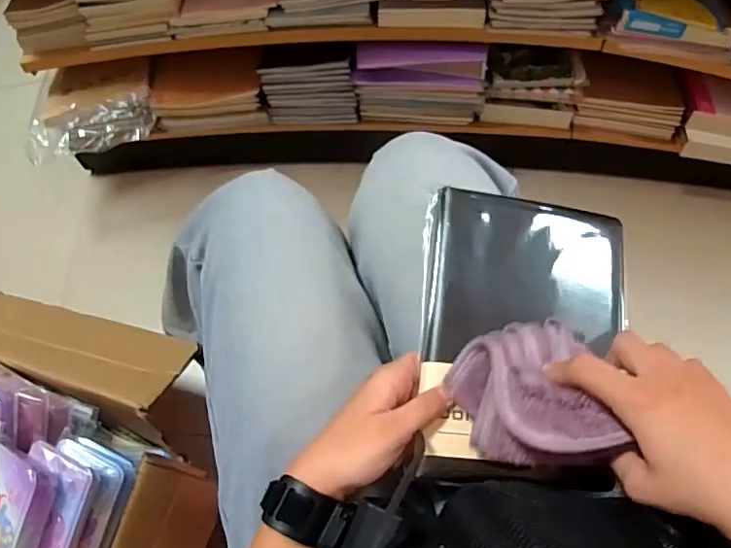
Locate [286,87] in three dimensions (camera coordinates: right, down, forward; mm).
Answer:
(-125, -294, 900)

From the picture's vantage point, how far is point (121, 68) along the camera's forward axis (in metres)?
0.902

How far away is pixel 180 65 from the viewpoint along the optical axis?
976 mm

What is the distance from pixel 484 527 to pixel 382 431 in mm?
86

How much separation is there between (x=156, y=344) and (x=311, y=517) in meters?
0.461

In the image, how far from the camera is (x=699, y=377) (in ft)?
1.016

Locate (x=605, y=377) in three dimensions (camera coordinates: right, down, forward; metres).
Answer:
(0.135, 0.056, 0.313)

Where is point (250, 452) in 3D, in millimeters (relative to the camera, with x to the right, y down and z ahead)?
(-84, 125, 407)

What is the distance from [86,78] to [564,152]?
2.743ft

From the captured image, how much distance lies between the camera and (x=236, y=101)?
0.932 metres

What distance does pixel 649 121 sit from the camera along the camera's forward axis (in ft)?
2.993

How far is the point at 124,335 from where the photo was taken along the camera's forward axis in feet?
2.464

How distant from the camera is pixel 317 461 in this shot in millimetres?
358

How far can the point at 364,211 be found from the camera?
1.672ft

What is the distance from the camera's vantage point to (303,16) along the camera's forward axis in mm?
774
